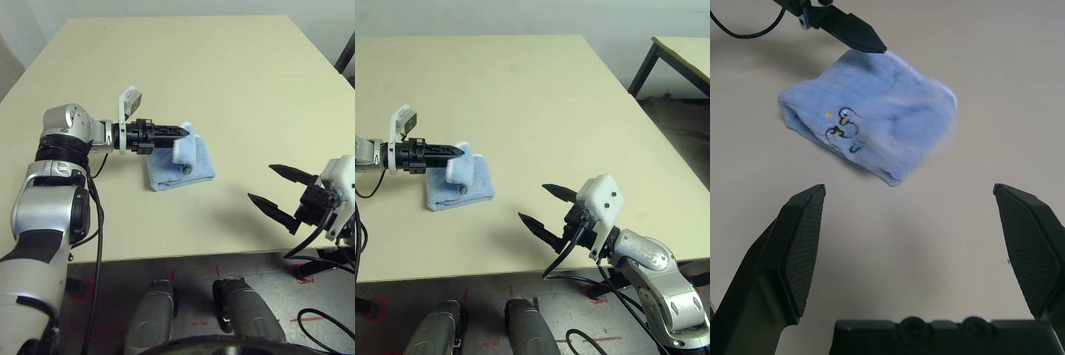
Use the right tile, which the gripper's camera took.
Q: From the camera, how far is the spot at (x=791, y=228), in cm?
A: 9.1 cm, roughly.
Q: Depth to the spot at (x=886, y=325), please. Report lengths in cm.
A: Its depth is about 6.3 cm.
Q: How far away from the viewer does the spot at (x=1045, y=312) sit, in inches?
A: Looks like 3.2 in.
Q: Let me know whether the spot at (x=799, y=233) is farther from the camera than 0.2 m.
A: Nope
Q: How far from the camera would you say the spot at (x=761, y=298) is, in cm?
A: 7.5 cm or so.
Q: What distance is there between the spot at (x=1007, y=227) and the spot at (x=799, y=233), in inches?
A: approx 3.0 in
